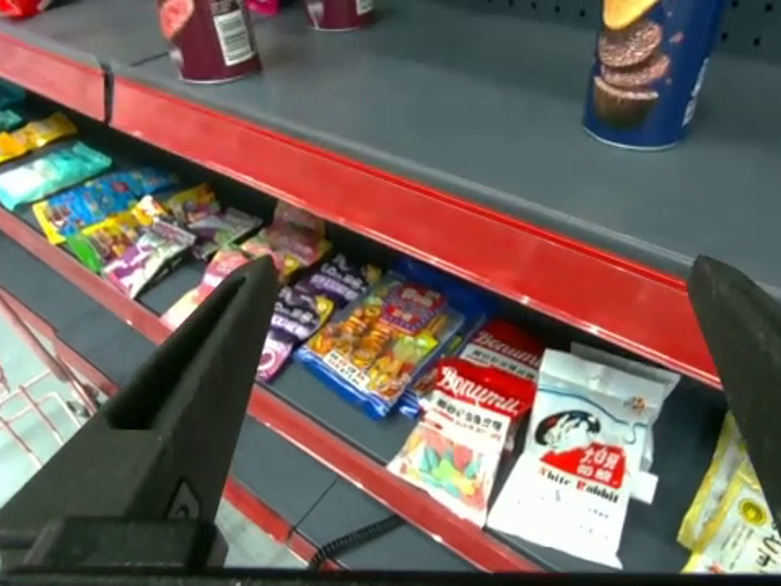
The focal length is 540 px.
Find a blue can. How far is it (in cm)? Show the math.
Pixel: (656, 39)
Opposite edges: (594, 59), (701, 79)
Size in pixels = √((701 − 594)² + (79 − 59)²) = 109 px
Real size ≈ 6.0 cm
Distance from the camera = focal length × real size ÷ size in pixels = 540 × 6.0 ÷ 109 = 29.7 cm
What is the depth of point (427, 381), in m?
0.695
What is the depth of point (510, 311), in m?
0.780
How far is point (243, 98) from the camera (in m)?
0.386
